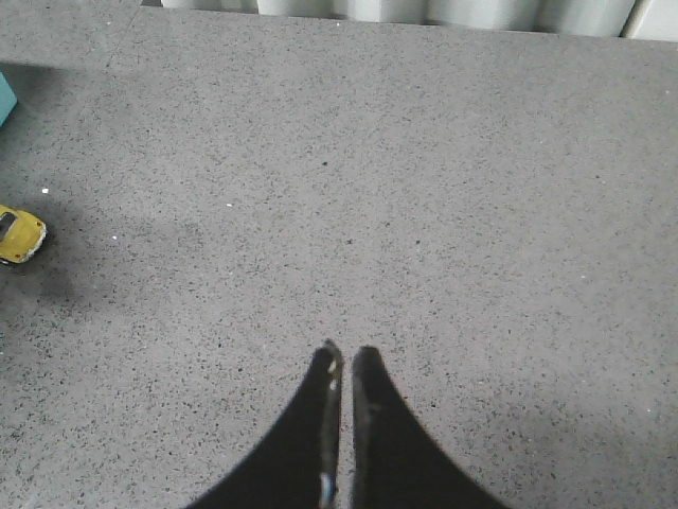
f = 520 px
(1) i need the depth for the point at (396, 411)
Solution: 8.4 cm
(2) The point at (255, 316) is how far from the camera?
Solution: 42.5 cm
(3) distance camera the point at (381, 417)
Solution: 8.2 cm
(4) Estimate the extra distance from the camera to the point at (105, 44) compared with the point at (219, 379).
Solution: 21.0 cm
(5) How much is the distance from the point at (624, 62) to the point at (219, 379)?
Solution: 51.6 cm
(6) farther from camera: the point at (624, 62) or the point at (484, 471)?
Solution: The point at (624, 62)
